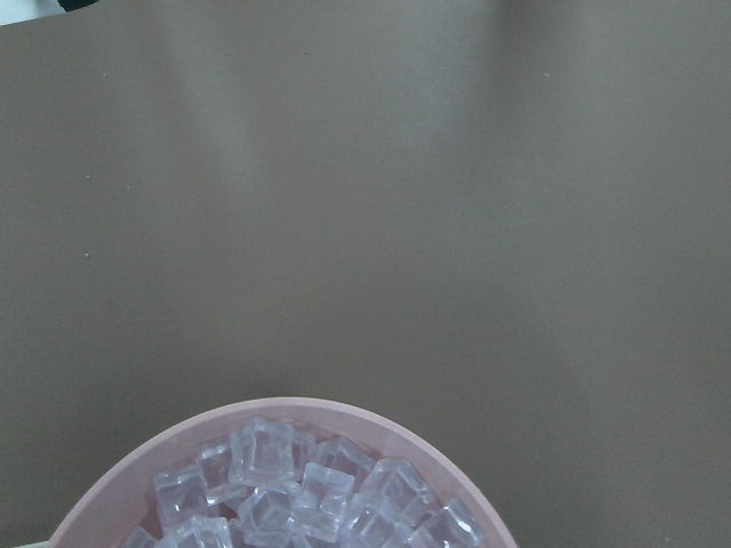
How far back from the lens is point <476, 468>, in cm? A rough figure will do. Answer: approximately 30 centimeters
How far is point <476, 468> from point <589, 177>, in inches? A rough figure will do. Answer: approximately 8 inches
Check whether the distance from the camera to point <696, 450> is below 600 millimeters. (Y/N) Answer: Y
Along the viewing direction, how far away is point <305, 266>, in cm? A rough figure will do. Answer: approximately 34 centimeters
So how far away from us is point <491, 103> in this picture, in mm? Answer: approximately 385 millimeters
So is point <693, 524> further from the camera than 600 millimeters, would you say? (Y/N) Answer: N
